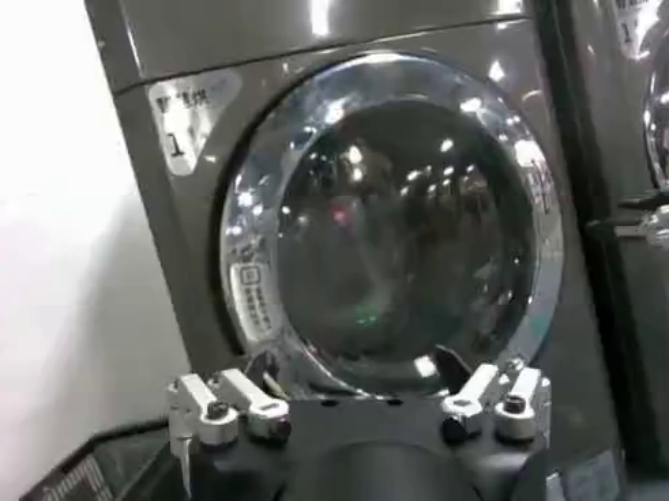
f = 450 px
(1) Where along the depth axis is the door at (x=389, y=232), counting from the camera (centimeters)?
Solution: It's 71.8 centimeters away.
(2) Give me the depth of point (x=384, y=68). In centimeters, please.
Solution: About 66.7 centimeters.
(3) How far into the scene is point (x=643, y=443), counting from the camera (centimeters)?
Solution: Estimated at 76.7 centimeters.
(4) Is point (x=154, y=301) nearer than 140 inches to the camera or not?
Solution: Yes.
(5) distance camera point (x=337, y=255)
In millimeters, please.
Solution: Looks like 700 millimeters.
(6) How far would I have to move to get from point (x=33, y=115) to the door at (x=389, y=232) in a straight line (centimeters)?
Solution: They're about 135.3 centimeters apart.
